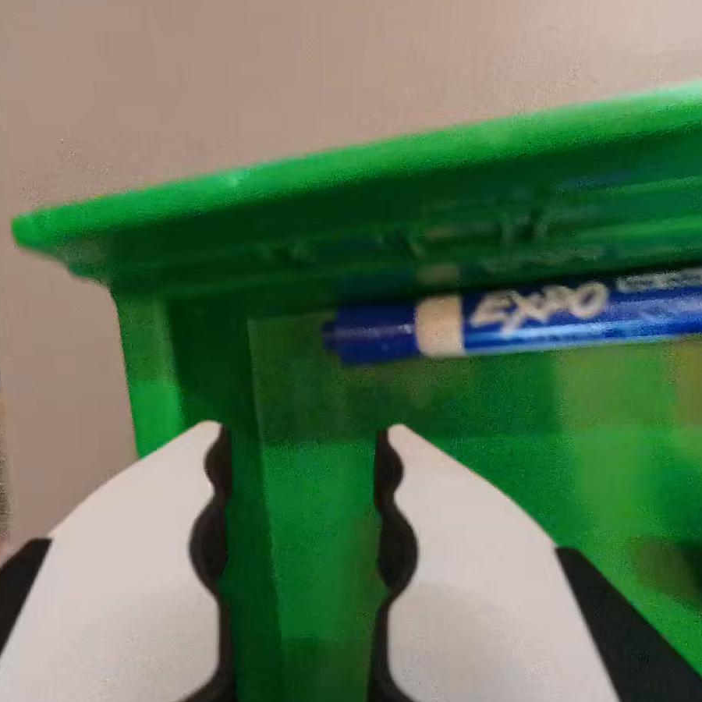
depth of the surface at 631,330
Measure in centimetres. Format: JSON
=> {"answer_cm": 17.0}
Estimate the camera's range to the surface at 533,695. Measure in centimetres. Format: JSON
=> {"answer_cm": 6.7}
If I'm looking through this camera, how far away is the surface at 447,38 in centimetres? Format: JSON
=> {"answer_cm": 20.1}
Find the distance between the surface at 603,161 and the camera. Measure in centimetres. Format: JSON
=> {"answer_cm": 10.4}
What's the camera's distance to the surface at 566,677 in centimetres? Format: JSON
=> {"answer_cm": 7.0}
